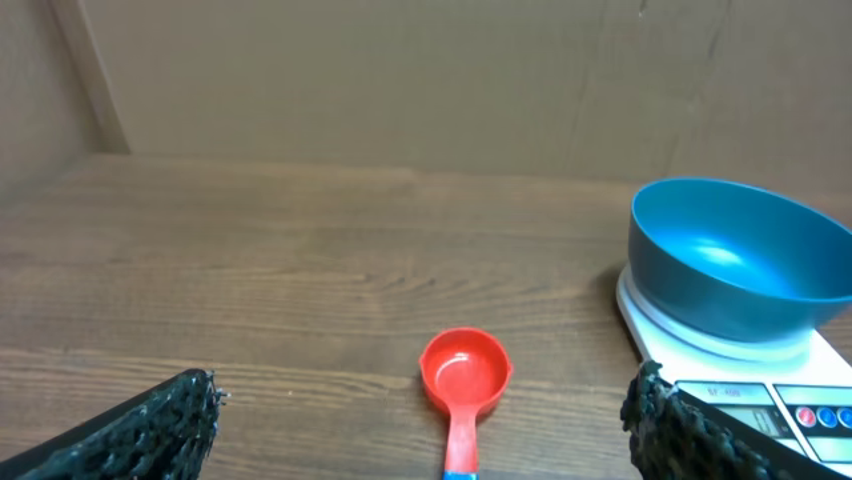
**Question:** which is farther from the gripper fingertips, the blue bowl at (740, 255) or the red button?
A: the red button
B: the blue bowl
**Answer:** B

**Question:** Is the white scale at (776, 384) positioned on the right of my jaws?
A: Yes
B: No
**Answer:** A

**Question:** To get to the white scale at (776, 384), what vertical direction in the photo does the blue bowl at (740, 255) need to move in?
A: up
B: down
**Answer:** B

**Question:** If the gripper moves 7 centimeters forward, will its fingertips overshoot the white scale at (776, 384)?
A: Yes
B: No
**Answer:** B

